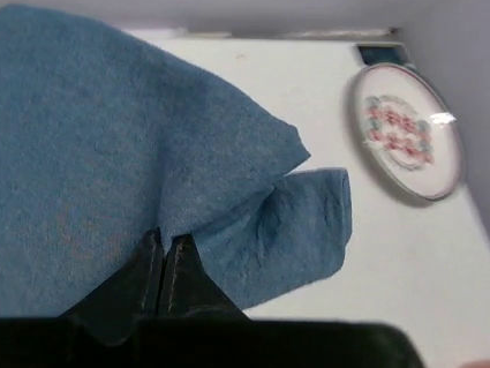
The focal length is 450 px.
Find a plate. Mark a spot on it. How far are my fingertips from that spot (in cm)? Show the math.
Where the fingertips would meet: pixel (169, 243), depth ≈ 14.9 cm
Plate: pixel (406, 125), depth ≈ 62.3 cm
Forward = object depth − fingertip depth = 62.3 − 14.9 = 47.4 cm
Right of the fingertips ≈ 31.0 cm
Down from the fingertips ≈ -11.0 cm
Distance = √(forward² + right² + down²) = √(47.4² + 31.0² + (-11.0)²) = 57.7 cm
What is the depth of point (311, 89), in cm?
55.7
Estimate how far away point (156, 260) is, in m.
0.115
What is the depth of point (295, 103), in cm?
53.4
